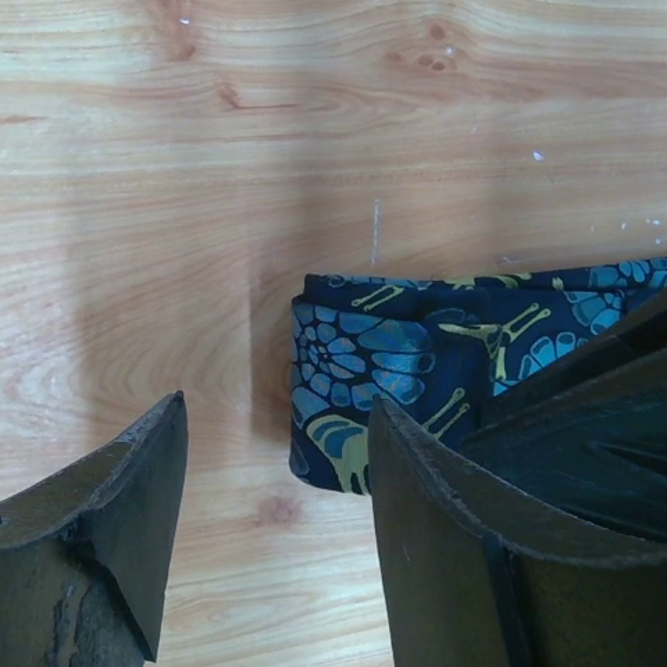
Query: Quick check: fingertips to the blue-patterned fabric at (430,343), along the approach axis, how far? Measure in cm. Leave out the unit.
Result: 2
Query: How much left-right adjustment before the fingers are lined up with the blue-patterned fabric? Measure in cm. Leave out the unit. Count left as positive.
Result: -4
